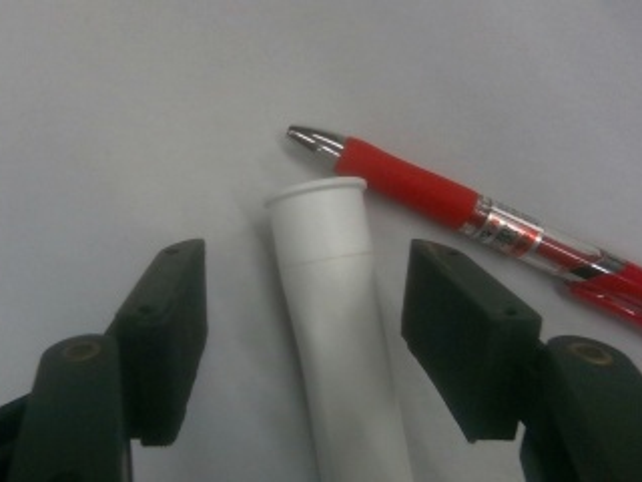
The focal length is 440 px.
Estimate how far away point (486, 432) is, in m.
0.072
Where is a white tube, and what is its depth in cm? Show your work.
Location: (322, 231)
Opposite edges: (297, 341), (382, 328)
Apparent size = √((382 − 297)² + (341 − 328)²) = 86 px
True size ≈ 2.1 cm
Depth = focal length × true size / apparent size = 440 × 2.1 / 86 = 10.7 cm
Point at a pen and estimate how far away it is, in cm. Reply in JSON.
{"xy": [608, 282], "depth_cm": 12.0}
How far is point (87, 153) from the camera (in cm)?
13.2
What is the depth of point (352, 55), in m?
0.137
